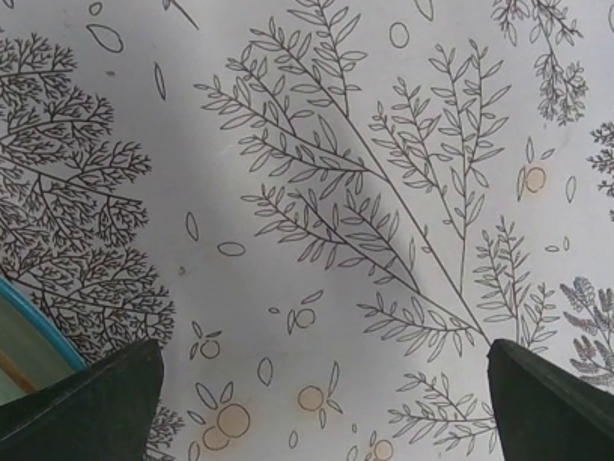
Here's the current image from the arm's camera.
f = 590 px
The distance from the camera to pixel (337, 214) is 16.8 cm.
The distance from the camera to pixel (337, 157) is 16.4 cm.
The distance from the camera to pixel (14, 286) is 14.9 cm.
The distance from the camera to pixel (334, 139) is 16.3 cm.
The distance from the camera to pixel (143, 347) is 13.9 cm.
